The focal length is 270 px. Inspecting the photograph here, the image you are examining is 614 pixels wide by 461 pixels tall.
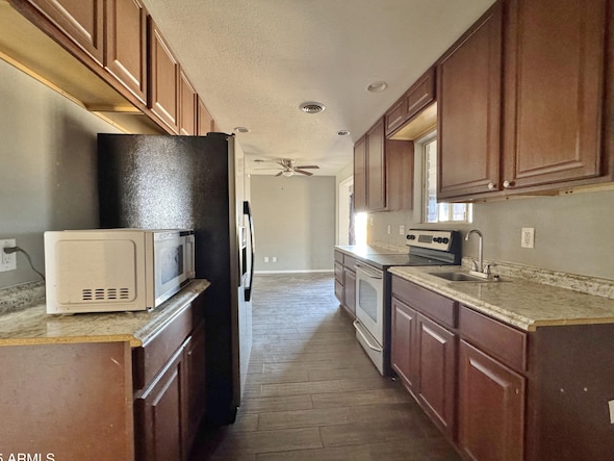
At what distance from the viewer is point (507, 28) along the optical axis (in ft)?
4.68

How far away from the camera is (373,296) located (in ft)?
7.86

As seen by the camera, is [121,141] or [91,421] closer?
[91,421]

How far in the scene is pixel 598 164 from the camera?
1.05 metres

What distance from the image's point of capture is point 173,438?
1.13 m

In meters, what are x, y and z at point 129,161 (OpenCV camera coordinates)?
(-1.08, -0.42, 1.65)

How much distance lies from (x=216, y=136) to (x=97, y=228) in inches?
36.1

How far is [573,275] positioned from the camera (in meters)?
1.35

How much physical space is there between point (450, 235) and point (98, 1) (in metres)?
2.48

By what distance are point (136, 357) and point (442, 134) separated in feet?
7.06

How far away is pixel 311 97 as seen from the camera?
2531mm

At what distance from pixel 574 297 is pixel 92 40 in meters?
2.32

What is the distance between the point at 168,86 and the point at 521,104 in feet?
6.63

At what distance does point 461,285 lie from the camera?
1487 millimetres

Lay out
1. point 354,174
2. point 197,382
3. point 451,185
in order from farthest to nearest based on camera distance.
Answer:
point 354,174 → point 451,185 → point 197,382

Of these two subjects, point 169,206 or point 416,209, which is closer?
point 169,206

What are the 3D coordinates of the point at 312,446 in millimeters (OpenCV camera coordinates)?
(30, 1210, 1528)

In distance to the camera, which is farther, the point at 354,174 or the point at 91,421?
the point at 354,174

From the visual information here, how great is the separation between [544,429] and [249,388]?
5.66 feet

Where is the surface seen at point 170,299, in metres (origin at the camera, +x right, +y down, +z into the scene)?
(-0.63, 0.31, 1.24)

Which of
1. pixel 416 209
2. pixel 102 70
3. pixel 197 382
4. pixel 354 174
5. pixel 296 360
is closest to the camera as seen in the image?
pixel 102 70

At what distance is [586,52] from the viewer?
3.53ft

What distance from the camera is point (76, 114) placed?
1500 mm
